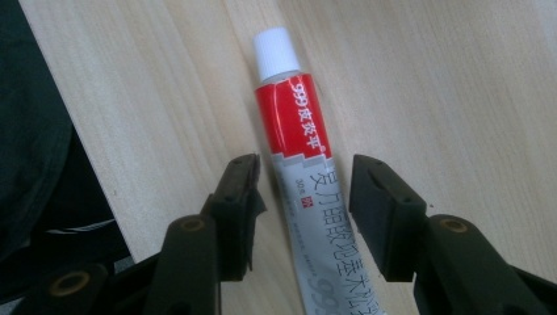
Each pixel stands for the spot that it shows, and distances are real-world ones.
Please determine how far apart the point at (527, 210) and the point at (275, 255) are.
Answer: approximately 114 millimetres
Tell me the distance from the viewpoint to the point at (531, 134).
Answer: approximately 125 millimetres
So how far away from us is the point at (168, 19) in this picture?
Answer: approximately 118 millimetres
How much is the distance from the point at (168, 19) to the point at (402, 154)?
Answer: approximately 114 millimetres
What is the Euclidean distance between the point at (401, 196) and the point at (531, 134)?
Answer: approximately 102 millimetres
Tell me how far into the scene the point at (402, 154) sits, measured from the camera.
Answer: approximately 124 millimetres
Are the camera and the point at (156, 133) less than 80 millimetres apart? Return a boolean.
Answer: false
